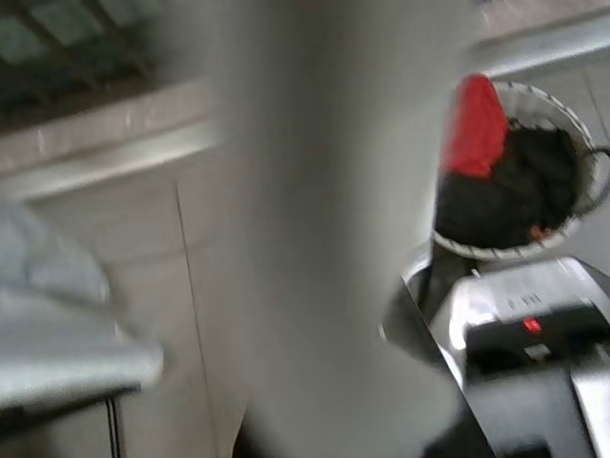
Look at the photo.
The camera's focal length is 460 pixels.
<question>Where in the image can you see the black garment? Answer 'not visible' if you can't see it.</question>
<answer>(510, 189)</answer>
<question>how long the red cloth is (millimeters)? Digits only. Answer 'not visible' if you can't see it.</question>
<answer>186</answer>
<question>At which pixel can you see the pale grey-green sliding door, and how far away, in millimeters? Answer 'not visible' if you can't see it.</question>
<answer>not visible</answer>
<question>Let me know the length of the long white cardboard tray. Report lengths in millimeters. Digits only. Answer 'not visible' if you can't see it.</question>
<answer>not visible</answer>
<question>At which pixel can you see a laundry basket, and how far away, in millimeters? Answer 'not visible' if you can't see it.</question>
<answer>(559, 106), 870 mm</answer>
